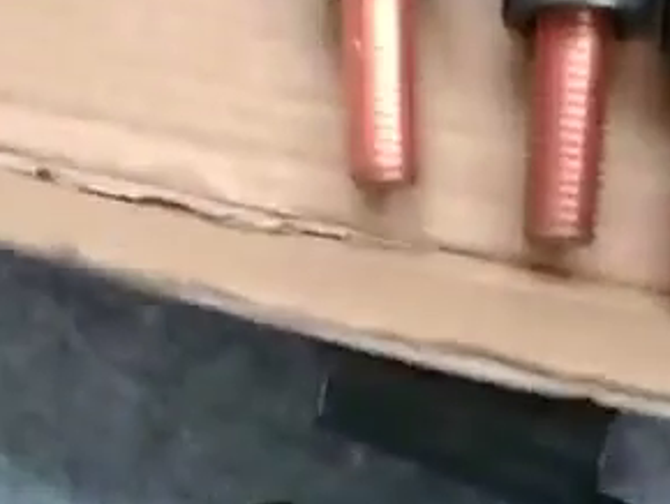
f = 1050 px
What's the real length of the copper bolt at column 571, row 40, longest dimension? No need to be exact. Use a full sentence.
Physically, the copper bolt at column 571, row 40 is about 1 inch in length.
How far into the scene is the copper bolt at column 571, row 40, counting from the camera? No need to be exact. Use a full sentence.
The distance between the camera and the copper bolt at column 571, row 40 comes out to 5 inches.
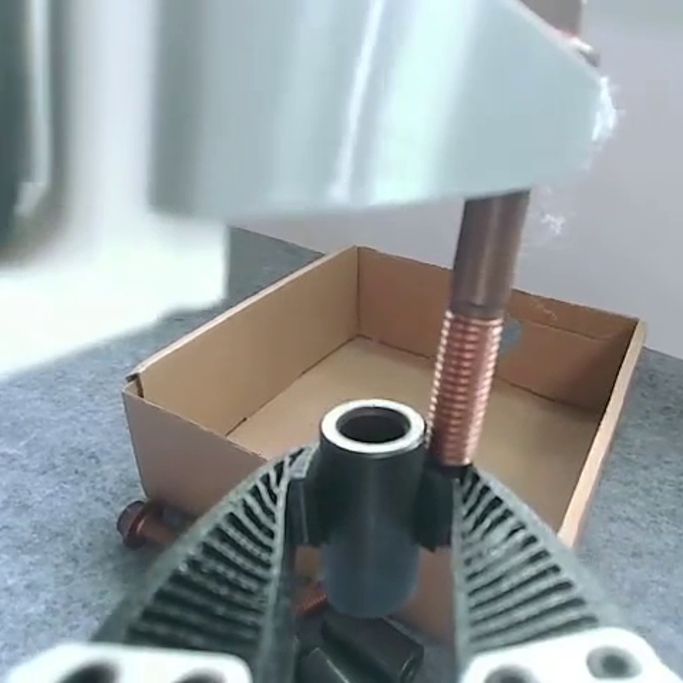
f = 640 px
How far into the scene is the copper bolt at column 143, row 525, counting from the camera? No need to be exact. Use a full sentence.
The distance between the camera and the copper bolt at column 143, row 525 comes out to 10 inches.
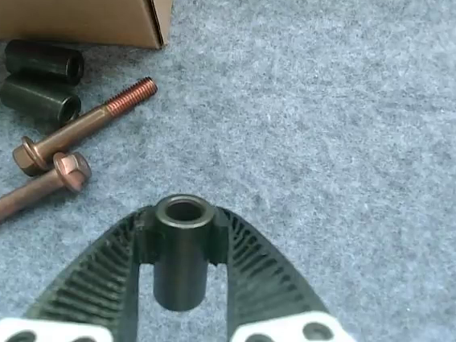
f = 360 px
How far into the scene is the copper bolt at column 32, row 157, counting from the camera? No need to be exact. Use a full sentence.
The distance between the camera and the copper bolt at column 32, row 157 comes out to 7 inches.
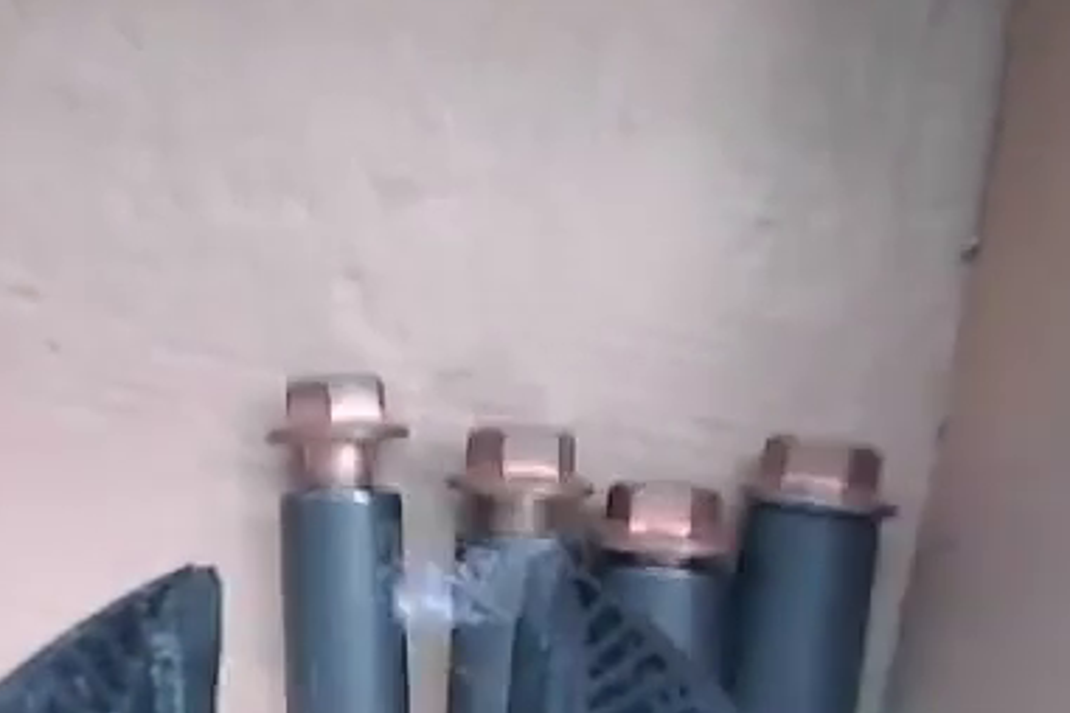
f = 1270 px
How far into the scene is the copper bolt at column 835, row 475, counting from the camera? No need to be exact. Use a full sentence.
The distance between the camera and the copper bolt at column 835, row 475 comes out to 7 inches.
